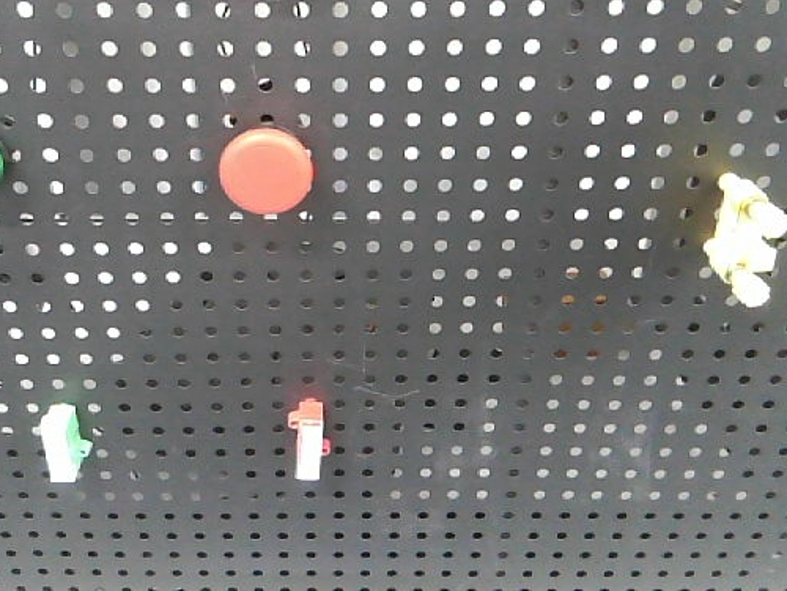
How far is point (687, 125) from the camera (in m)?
0.34
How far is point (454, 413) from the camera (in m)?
0.41
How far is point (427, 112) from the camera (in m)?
0.33
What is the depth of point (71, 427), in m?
0.39
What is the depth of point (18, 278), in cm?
36.8
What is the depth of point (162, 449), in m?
0.41
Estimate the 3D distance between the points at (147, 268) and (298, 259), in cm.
7.1
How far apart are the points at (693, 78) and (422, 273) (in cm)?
14.5
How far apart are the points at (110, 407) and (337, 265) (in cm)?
14.4
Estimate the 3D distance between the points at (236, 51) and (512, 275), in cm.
16.5
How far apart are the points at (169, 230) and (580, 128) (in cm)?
18.9
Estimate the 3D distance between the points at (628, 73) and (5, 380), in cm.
33.3
